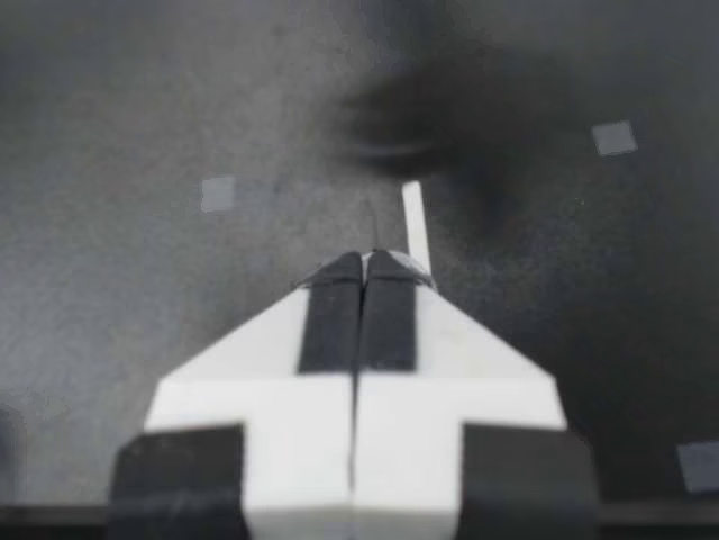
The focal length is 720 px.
How far from the camera would you say the point at (x=394, y=132) is?
about 40.9 cm
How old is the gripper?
Can't tell from the photo.
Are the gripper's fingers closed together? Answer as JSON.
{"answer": "yes"}
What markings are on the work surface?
Pale grey square patches
What's the camera depth reading for the strip seen at (x=416, y=225)?
about 37.7 cm
Hey, which is nearer the camera, the point at (x=610, y=189) or the point at (x=108, y=75)?
the point at (x=610, y=189)
